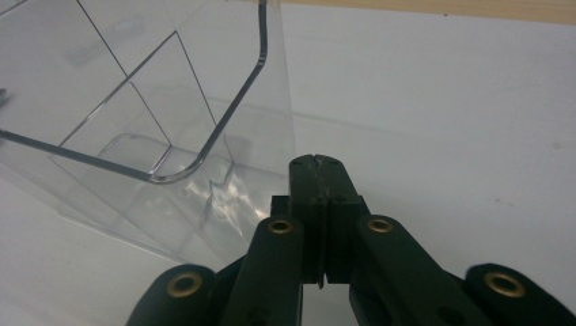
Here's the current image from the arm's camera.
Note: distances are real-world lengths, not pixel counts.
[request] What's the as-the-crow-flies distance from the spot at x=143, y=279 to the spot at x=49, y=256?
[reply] 5.4 centimetres
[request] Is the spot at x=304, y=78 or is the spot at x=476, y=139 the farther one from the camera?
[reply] the spot at x=304, y=78
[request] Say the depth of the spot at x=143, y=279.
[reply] 13.5 centimetres
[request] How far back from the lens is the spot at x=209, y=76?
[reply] 22.0 centimetres
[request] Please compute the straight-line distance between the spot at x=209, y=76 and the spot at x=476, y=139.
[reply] 17.9 centimetres
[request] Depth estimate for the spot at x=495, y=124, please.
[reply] 16.6 centimetres
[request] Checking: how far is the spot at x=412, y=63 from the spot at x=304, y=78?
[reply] 7.5 centimetres
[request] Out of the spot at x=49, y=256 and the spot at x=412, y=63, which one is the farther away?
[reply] the spot at x=412, y=63
